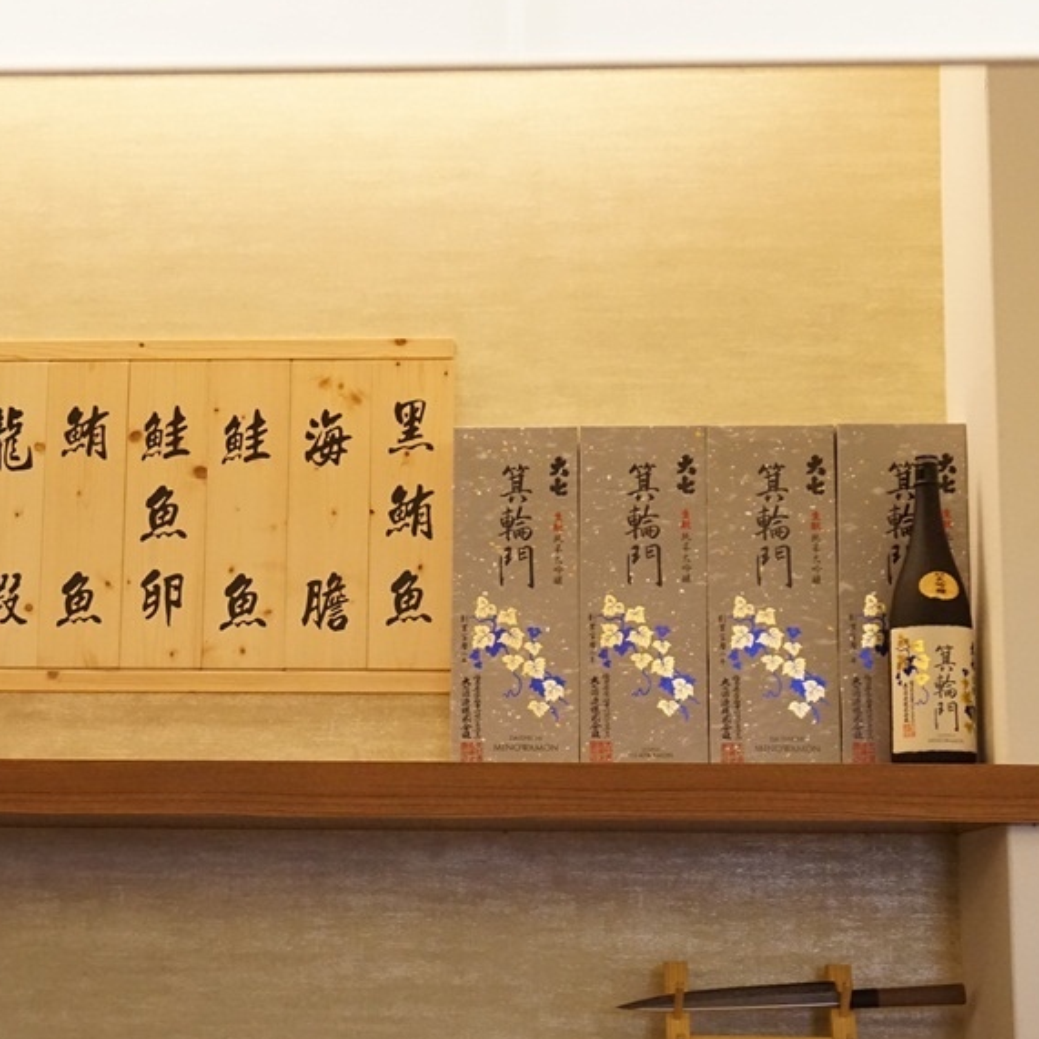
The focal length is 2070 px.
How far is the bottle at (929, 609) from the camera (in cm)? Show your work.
Endpoints: (928, 456), (934, 762)
True size ≈ 38.9 cm
Size in the image = √((934 − 928)² + (762 − 456)²) = 306 px
Distance = focal length × true size ÷ size in the image = 2070 × 38.9 ÷ 306 = 263.1 cm
